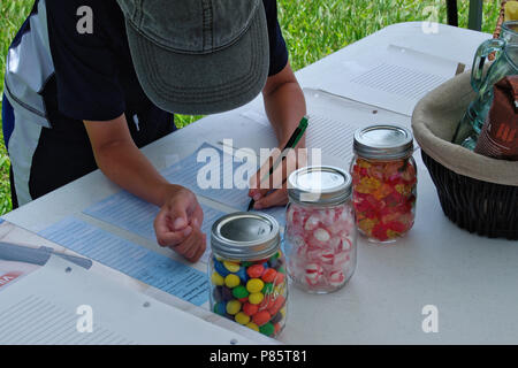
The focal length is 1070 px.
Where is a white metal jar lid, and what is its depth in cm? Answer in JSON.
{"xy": [245, 236], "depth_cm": 108.2}
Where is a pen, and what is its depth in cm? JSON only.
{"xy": [287, 147], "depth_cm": 137.4}
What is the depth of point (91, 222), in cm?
129.2
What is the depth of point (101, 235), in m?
1.267
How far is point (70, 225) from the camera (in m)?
1.282
